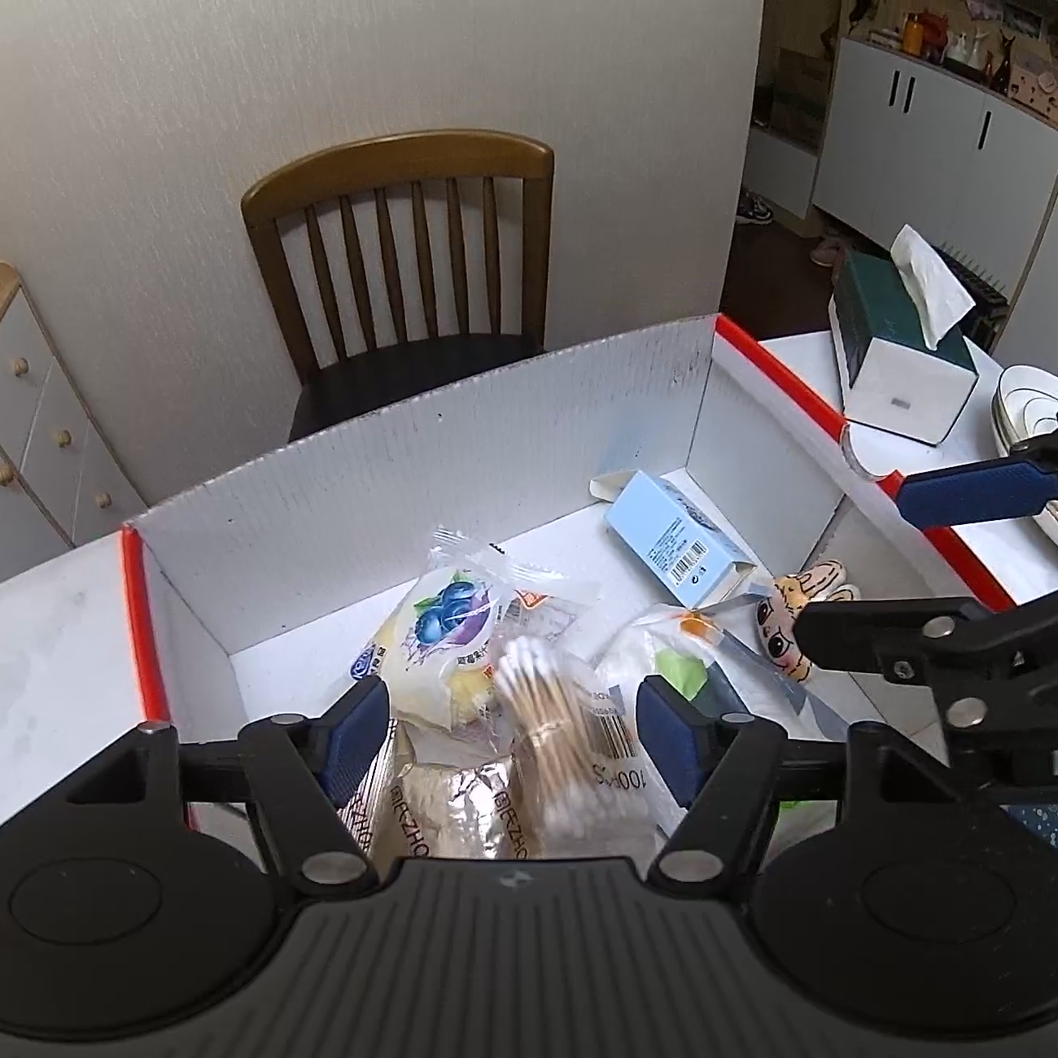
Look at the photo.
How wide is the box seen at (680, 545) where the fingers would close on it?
Around 1.4 inches across.
